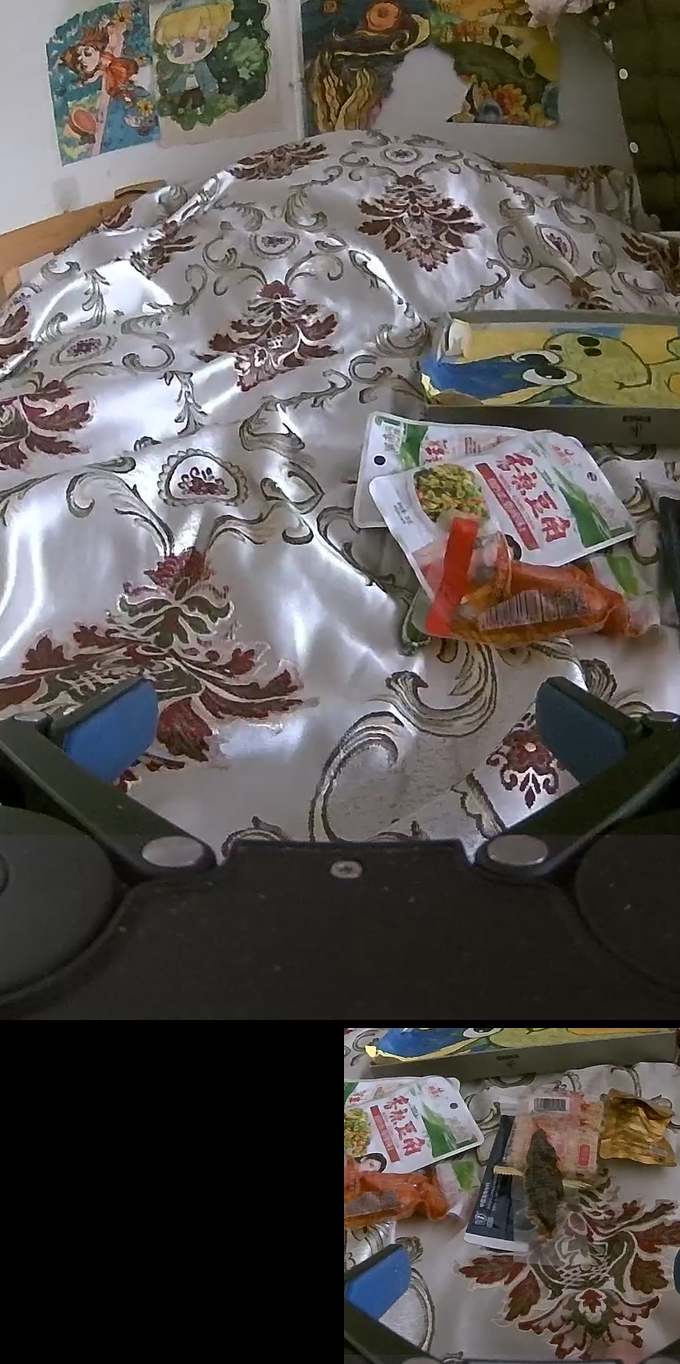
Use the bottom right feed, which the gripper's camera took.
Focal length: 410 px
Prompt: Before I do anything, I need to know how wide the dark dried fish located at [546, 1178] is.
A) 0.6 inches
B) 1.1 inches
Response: B) 1.1 inches

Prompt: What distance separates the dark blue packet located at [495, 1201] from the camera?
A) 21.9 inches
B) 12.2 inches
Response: B) 12.2 inches

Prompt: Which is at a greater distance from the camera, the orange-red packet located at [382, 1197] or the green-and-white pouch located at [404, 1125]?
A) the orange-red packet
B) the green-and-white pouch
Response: B) the green-and-white pouch

